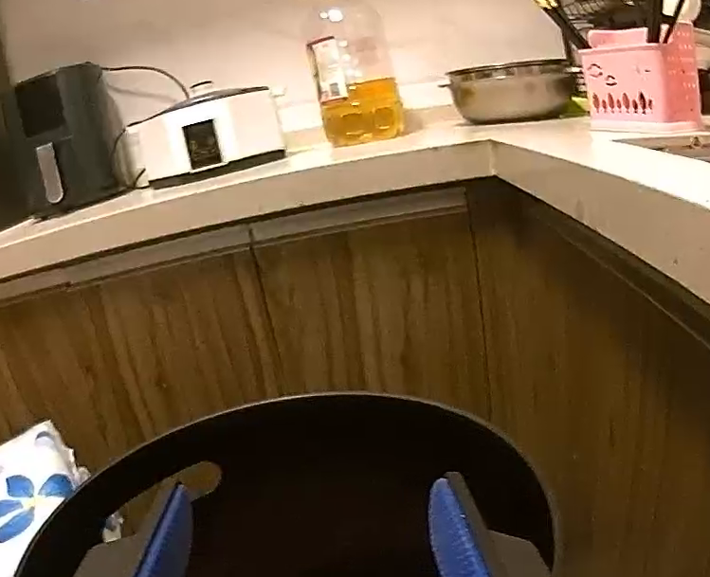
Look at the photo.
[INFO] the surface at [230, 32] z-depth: 119.3 centimeters.
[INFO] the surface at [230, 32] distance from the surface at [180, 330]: 74.7 centimeters.
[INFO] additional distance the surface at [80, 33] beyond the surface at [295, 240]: 40.5 centimeters.
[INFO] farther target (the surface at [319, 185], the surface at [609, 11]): The surface at [609, 11].
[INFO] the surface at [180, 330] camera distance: 81.0 centimeters.
